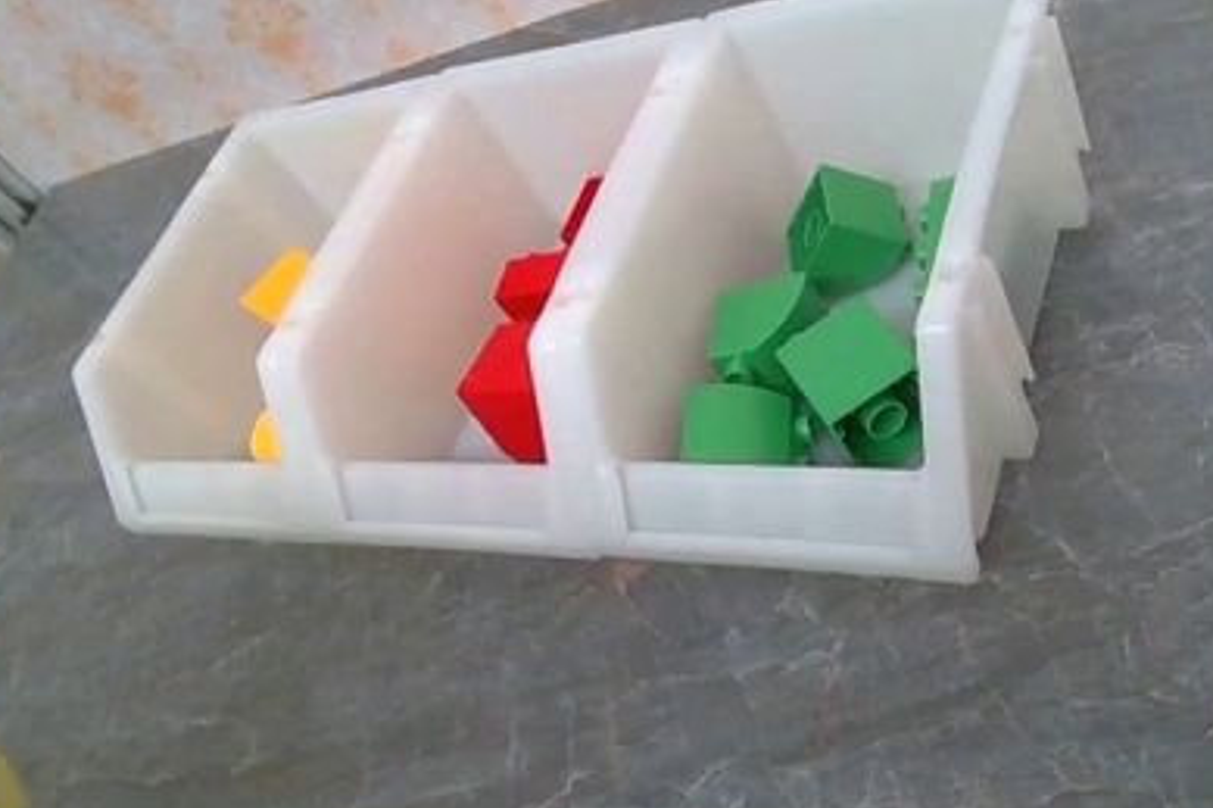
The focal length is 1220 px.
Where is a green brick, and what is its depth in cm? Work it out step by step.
Pixel: (765, 313)
Opposite edges: (753, 382), (774, 278)
Apparent size = √((774 - 753)² + (382 - 278)²) = 106 px
Actual size ≈ 3.5 cm
Depth = focal length · actual size / apparent size = 1220 · 3.5 / 106 = 40.3 cm
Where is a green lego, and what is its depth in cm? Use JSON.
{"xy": [849, 232], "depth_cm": 39.9}
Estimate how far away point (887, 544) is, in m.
0.319
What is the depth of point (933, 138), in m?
0.407
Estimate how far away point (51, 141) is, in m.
0.809
